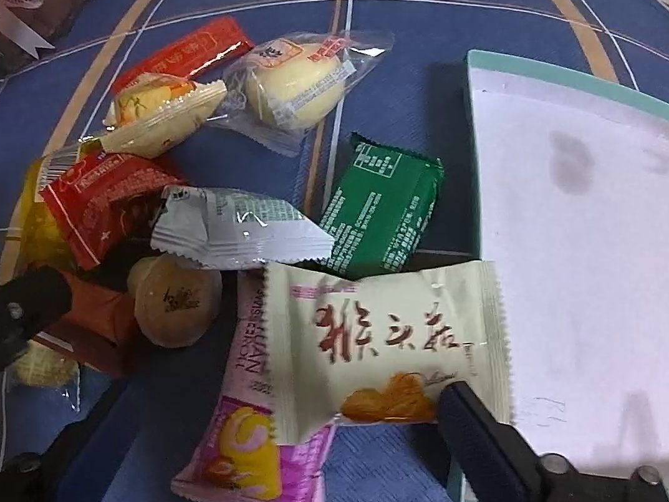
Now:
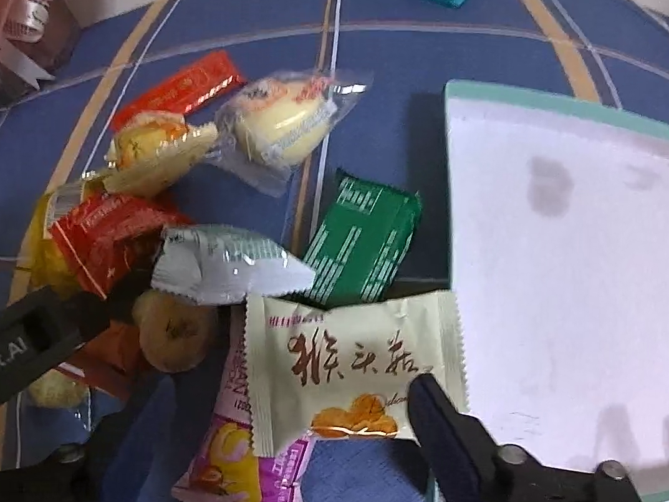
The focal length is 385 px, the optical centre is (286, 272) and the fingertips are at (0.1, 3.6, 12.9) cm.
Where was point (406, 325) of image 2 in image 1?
[444, 297]
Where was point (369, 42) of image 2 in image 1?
[384, 12]
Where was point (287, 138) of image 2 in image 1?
[301, 98]
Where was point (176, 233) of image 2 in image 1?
[180, 190]
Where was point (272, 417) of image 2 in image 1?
[296, 400]
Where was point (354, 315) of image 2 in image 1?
[388, 285]
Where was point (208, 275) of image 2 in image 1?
[215, 236]
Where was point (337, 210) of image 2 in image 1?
[354, 174]
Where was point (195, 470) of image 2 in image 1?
[201, 461]
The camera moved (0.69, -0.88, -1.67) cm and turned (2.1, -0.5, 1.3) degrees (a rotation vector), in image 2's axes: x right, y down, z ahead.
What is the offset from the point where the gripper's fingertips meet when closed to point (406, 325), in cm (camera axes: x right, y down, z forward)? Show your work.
In image 1: (444, 297)
Lens distortion: too large to triangulate
Depth ~ 14.1 cm
Right of the camera ~ 4.6 cm
Down from the camera ~ 2.0 cm
From the fingertips = (right, down, depth) - fingertips = (4.6, 2.0, 14.1) - (0.1, 3.6, 12.9) = (4.5, -1.6, 1.2) cm
Is that point where the fingertips would close? no
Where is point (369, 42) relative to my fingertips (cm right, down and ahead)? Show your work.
In image 1: (384, 12)
Lens distortion: too large to triangulate
Depth ~ 26.2 cm
Right of the camera ~ 6.6 cm
Down from the camera ~ -18.4 cm
From the fingertips = (right, down, depth) - fingertips = (6.6, -18.4, 26.2) - (0.1, 3.6, 12.9) = (6.5, -22.0, 13.3) cm
Is that point where the fingertips would close? no
